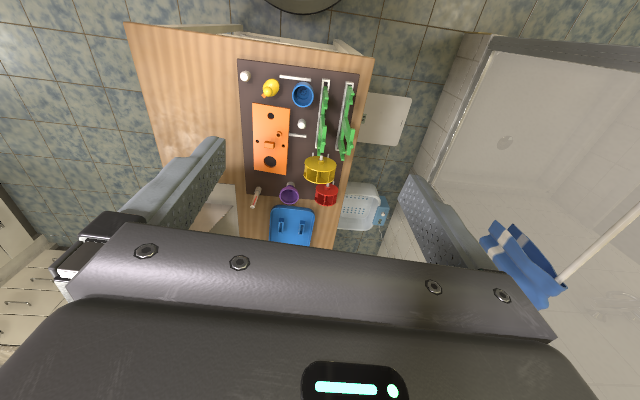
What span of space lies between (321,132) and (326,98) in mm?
69

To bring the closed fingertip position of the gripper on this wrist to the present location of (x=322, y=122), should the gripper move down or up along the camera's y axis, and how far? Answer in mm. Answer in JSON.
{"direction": "up", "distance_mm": 157}

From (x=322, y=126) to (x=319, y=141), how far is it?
0.322ft

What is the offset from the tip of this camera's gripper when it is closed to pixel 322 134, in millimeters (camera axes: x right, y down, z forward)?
(6, -114, 343)

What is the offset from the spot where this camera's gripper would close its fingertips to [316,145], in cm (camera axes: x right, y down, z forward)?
(-0.9, -13.1, 51.8)

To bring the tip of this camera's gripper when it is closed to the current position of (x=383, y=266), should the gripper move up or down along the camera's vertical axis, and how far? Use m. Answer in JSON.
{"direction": "down", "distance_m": 0.036}

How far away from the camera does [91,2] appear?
3.818 ft

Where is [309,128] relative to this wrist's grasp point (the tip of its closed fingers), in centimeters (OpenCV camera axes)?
(-2.8, -17.4, 50.8)

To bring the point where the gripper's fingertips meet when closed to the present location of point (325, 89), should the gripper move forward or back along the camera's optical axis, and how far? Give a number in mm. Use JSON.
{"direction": "forward", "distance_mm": 415}

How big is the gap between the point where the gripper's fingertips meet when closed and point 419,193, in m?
0.060

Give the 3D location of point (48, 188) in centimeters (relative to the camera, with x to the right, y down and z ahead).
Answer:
(-195.2, -8.3, 176.6)

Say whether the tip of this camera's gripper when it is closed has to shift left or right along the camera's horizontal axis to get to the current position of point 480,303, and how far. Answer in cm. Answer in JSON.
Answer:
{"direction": "right", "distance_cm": 4.3}

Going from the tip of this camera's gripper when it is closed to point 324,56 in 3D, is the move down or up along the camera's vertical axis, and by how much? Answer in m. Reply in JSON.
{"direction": "up", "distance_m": 0.315}

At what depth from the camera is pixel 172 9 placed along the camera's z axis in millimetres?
1183

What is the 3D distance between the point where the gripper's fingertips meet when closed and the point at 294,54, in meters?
0.525

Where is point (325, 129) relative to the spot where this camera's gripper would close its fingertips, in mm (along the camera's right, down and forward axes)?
(12, -122, 337)

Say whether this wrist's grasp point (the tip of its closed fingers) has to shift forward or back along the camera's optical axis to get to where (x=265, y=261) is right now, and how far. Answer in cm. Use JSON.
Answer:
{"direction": "back", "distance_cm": 9.1}

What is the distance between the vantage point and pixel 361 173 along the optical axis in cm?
172.8

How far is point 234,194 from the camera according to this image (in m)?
0.788

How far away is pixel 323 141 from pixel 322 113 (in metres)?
0.146
